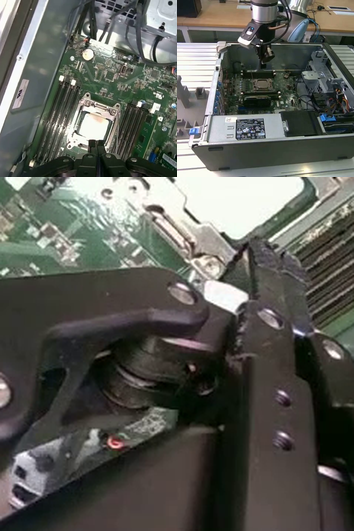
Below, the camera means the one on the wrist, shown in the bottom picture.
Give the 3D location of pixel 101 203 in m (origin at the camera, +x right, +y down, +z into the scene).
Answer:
(-0.031, -0.063, 0.246)

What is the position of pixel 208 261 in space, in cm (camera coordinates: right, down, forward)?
(1.4, -4.0, 25.2)

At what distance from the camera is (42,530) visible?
0.210 ft

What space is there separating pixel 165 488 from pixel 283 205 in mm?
179

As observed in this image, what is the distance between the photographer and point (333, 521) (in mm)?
83

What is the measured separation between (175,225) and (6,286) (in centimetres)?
16.0

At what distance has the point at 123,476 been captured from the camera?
0.07m

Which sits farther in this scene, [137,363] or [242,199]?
[242,199]

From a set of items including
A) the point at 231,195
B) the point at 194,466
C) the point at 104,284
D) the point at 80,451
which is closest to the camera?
the point at 194,466

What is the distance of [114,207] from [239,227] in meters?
0.05

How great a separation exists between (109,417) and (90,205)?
6.30 inches

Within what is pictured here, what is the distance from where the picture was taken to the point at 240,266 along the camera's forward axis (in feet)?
0.51

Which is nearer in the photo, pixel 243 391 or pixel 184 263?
pixel 243 391

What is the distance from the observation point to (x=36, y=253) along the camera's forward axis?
0.26 m

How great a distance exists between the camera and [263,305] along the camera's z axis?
0.417 ft

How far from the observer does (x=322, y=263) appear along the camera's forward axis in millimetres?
250

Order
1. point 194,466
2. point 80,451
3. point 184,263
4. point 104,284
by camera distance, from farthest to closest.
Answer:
point 80,451 → point 184,263 → point 104,284 → point 194,466

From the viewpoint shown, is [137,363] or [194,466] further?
[137,363]

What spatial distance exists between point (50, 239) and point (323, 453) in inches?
7.42

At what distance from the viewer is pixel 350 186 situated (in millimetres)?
229

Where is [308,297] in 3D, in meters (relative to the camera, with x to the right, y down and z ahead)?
(0.060, -0.025, 0.261)

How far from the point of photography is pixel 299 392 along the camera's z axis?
9.7 cm
